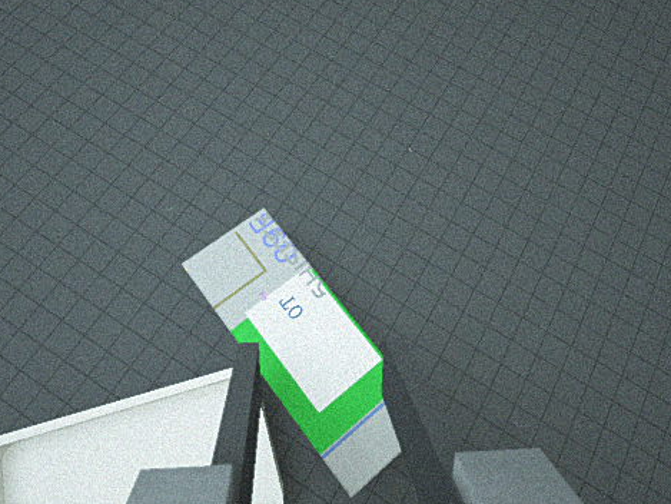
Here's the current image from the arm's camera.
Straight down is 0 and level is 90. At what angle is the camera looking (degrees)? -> 19
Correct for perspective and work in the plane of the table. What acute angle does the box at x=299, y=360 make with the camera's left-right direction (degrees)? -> 51
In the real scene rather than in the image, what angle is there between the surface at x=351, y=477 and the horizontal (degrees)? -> 1
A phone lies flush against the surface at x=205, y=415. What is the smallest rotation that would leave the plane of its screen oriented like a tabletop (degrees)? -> 0
